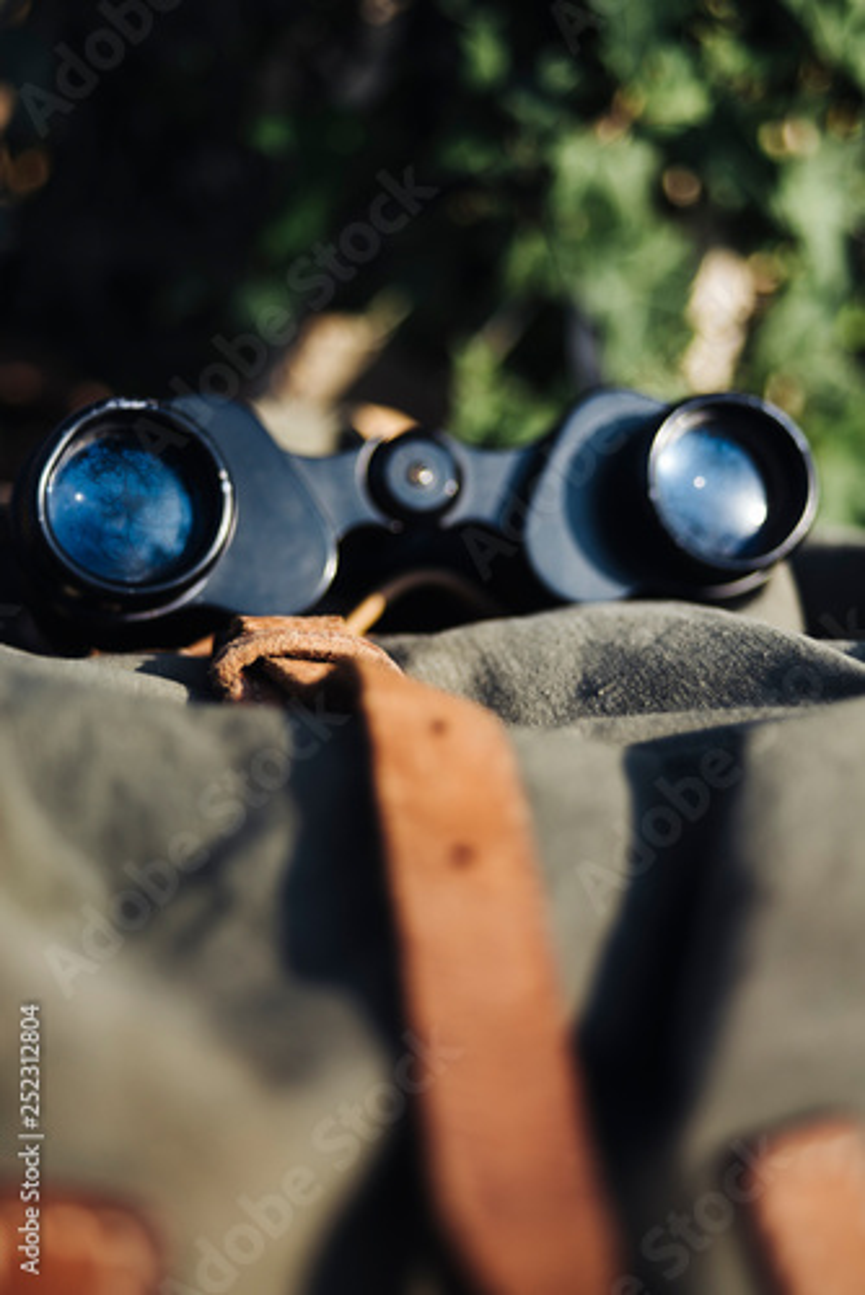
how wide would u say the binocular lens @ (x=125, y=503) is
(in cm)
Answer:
5.8 centimetres or so.
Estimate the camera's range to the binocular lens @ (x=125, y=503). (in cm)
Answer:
The depth is 44.1 centimetres.
